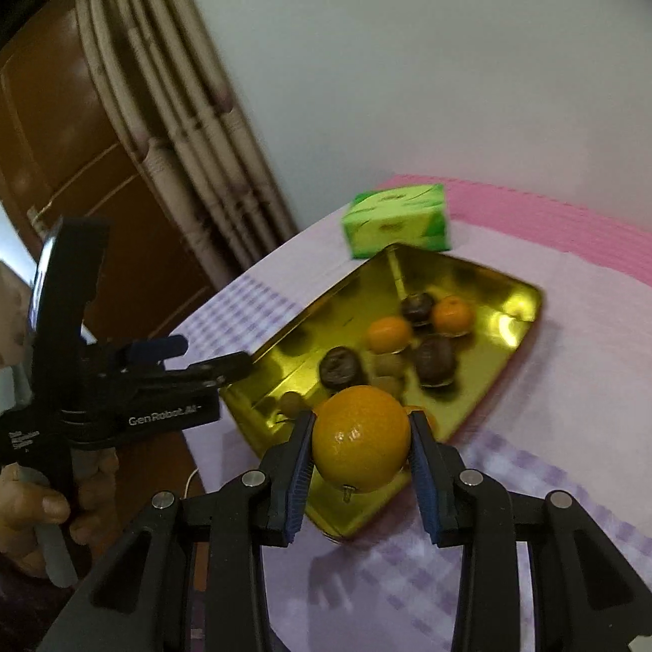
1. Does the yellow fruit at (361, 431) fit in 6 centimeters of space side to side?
Yes
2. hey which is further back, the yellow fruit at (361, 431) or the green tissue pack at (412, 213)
The green tissue pack is farther.
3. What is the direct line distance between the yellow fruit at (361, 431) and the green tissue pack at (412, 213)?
About 30.0 centimeters.
